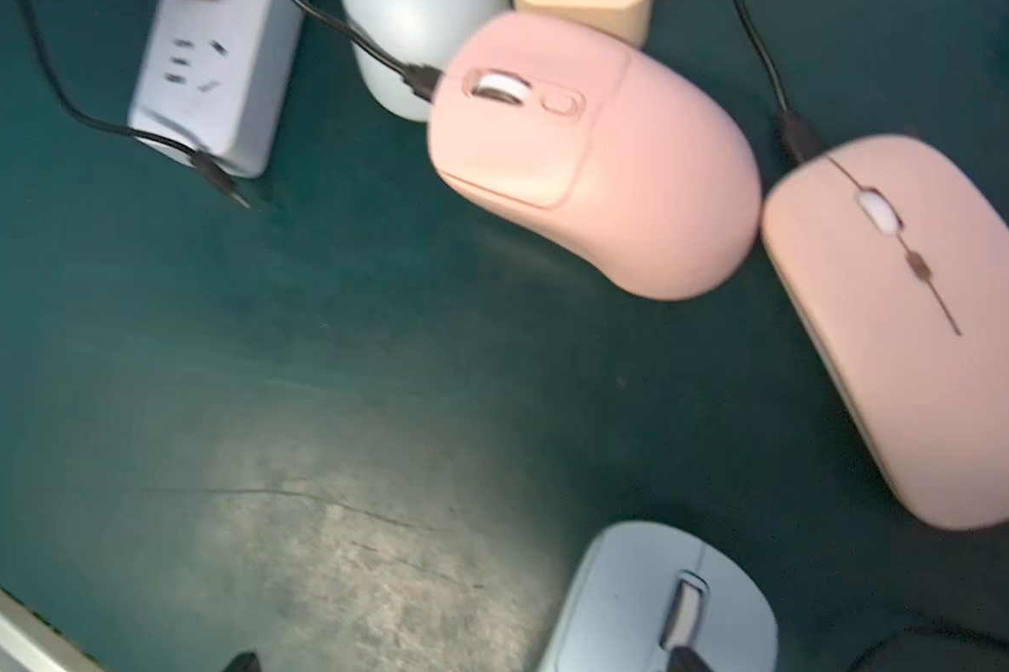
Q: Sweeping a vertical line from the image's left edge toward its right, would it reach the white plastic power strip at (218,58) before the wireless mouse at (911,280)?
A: yes
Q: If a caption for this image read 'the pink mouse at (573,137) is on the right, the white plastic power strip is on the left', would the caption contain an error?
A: no
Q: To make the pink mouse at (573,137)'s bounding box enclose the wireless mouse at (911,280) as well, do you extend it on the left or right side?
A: right
